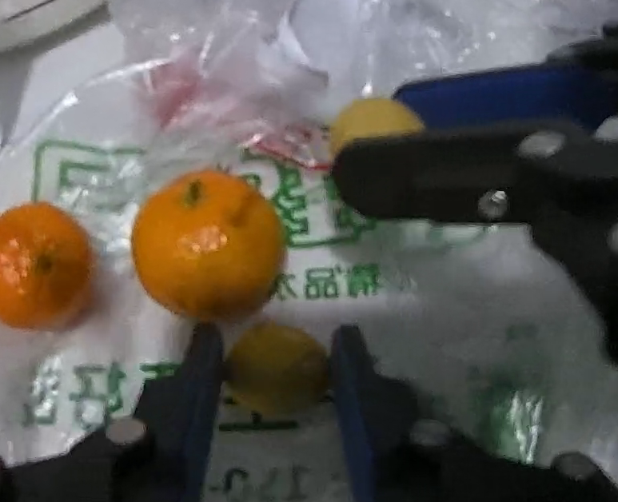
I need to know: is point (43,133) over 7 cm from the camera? Yes.
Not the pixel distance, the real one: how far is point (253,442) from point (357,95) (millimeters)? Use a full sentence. The direct distance between point (253,442) and point (357,95) works out to 109 mm.
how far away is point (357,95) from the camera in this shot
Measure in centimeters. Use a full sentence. Point (357,95) sits 14.9 cm from the camera.
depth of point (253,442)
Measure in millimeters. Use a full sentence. From the viewpoint of this photo, point (253,442) is 129 mm away.
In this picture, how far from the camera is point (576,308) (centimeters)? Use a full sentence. Seen from the camera, point (576,308) lies at a depth of 14.4 cm.
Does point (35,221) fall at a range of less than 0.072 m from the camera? No.
